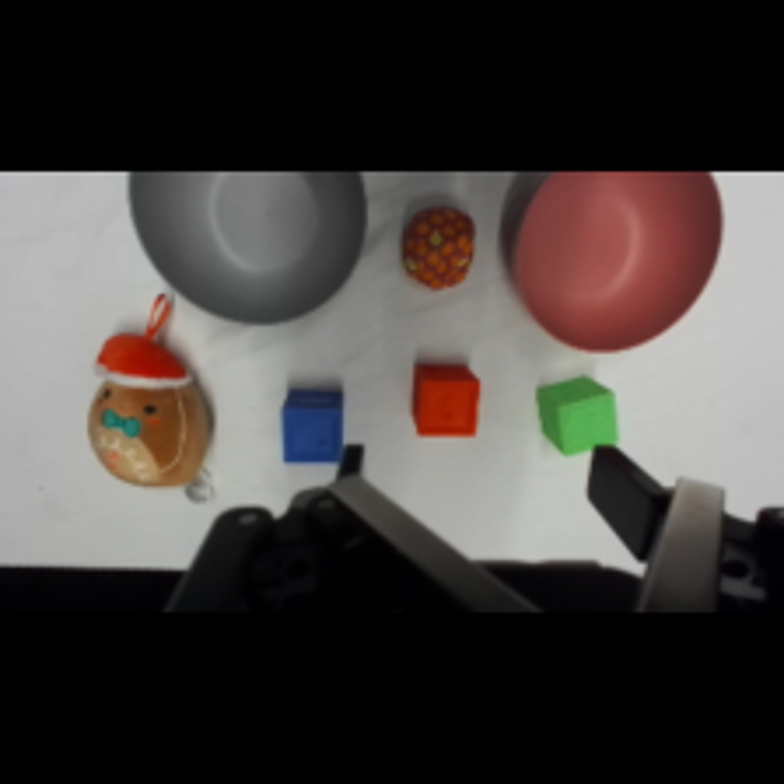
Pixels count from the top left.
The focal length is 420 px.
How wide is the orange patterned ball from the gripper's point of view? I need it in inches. 2.2 inches
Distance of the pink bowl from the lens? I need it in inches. 16.0 inches
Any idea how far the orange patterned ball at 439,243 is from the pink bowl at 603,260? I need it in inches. 7.0 inches
